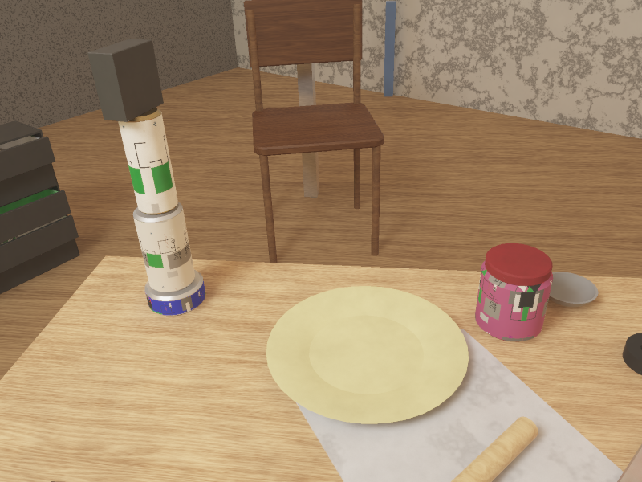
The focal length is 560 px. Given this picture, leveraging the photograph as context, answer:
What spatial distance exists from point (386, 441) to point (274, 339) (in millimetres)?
203

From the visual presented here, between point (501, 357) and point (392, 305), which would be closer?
point (501, 357)

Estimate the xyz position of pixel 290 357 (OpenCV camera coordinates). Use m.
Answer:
(-0.038, 0.148, 0.702)

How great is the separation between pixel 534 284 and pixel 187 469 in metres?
0.455

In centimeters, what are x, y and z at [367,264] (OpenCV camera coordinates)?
(17.1, 8.6, 202.6)

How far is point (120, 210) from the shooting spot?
8.085ft

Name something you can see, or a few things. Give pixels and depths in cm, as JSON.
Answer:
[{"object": "box", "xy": [126, 79], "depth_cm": 64.2}, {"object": "bowl", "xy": [572, 290], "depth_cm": 81.8}, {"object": "can", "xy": [149, 163], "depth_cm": 69.8}, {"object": "jar", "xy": [514, 292], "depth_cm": 68.7}]

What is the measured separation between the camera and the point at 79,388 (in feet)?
2.260

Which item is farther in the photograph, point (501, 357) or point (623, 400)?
point (501, 357)

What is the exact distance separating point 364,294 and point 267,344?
6.65 inches

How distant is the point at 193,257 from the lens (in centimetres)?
211.1

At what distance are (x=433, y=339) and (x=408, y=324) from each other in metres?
0.046

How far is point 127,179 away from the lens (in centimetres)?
275.3

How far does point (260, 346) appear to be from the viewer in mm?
743

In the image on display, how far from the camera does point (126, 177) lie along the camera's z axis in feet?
9.117

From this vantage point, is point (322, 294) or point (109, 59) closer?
point (109, 59)

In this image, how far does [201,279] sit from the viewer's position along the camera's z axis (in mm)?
825

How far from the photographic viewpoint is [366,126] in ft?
6.369
